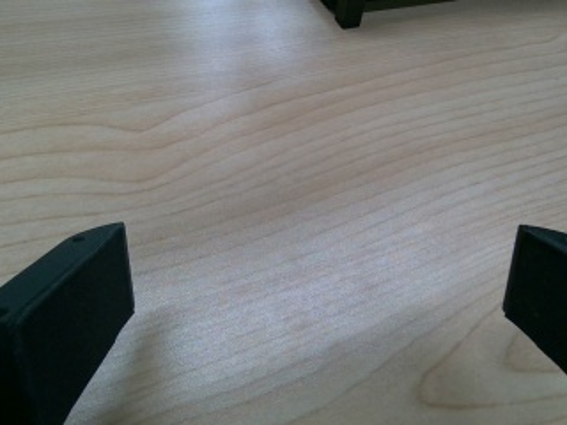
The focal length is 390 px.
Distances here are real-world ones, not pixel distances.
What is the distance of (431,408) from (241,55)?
0.157 m

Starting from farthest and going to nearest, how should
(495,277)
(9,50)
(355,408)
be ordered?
(9,50), (495,277), (355,408)

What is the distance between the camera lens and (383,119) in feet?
0.521

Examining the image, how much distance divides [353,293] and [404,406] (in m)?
0.032

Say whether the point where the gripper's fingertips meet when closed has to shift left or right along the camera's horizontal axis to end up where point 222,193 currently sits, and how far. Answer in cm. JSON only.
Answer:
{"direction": "left", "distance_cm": 3.0}

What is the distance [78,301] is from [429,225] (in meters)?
0.107

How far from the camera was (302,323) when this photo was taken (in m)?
0.109

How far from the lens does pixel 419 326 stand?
110 millimetres

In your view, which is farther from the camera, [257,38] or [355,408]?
[257,38]

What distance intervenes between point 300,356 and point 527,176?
11.1cm

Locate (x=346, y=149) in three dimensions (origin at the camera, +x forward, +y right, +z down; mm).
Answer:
(148, 24, -24)

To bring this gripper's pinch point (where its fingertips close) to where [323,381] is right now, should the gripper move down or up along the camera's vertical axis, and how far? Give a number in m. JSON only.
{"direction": "down", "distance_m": 0.037}

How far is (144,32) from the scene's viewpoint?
0.183m

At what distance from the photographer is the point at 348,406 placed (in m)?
0.097

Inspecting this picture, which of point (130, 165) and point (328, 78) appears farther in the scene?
point (328, 78)

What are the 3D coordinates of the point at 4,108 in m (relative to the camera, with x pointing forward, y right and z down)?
(0.148, -0.109, -0.040)

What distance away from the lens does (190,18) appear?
192 mm

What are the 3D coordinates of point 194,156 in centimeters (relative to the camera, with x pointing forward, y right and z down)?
(14.1, -3.3, -2.0)

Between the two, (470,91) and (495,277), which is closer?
(495,277)

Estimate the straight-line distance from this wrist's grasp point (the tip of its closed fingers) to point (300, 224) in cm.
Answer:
1.5

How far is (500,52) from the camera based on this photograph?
0.193 meters

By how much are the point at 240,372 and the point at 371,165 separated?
3.39 inches

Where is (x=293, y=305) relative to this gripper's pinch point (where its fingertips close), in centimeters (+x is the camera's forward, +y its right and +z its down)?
(-0.2, -0.6, 1.9)

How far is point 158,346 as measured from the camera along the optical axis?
10.3 cm

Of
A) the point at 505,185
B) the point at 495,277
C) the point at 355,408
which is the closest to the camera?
the point at 355,408

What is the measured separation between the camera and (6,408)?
0.189 feet

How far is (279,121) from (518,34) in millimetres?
148
